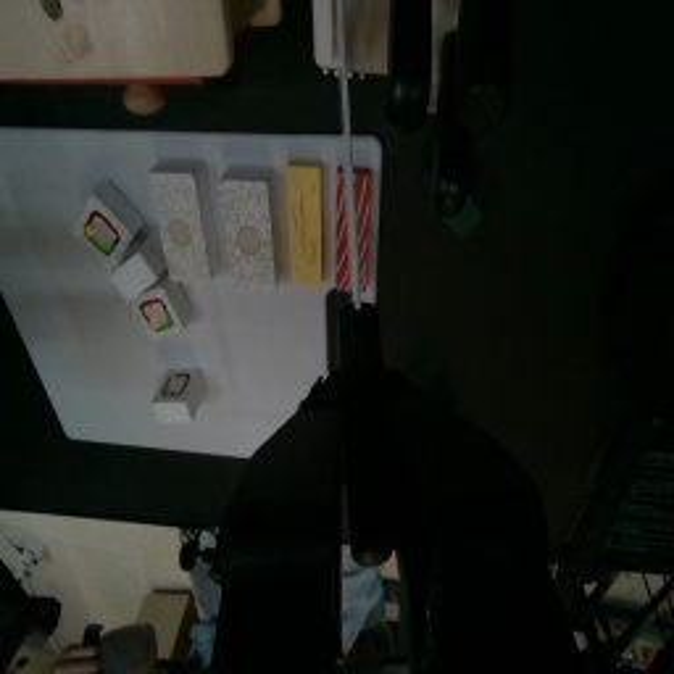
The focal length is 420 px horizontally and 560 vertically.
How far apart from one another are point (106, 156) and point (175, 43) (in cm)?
17.5

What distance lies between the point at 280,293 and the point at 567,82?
0.237 metres

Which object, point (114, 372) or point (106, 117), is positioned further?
point (114, 372)

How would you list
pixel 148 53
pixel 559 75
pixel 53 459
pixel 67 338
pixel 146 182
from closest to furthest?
pixel 148 53 < pixel 559 75 < pixel 146 182 < pixel 67 338 < pixel 53 459

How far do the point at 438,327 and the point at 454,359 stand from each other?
31mm

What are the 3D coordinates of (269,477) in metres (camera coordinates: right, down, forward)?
(-0.013, 0.021, 0.080)

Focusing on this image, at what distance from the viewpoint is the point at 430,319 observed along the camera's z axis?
356 mm

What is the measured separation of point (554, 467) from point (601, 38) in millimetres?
298

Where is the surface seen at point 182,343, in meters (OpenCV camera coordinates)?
(-0.149, 0.006, 0.393)

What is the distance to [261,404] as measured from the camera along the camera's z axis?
41.8 centimetres

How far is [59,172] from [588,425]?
49.0cm

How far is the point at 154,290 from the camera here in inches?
13.32

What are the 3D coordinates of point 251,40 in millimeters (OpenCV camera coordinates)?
(-58, -146, 272)

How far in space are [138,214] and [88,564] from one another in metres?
2.067

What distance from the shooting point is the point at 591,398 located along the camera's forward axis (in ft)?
1.223

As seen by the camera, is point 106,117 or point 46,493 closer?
point 106,117

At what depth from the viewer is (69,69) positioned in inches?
7.33

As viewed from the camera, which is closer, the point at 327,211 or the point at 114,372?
the point at 327,211

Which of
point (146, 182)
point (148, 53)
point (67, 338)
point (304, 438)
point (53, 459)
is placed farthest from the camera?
point (53, 459)

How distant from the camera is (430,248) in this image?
32.6cm

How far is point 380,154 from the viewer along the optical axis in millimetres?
294

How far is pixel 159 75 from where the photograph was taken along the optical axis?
0.600ft

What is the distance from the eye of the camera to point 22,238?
360mm
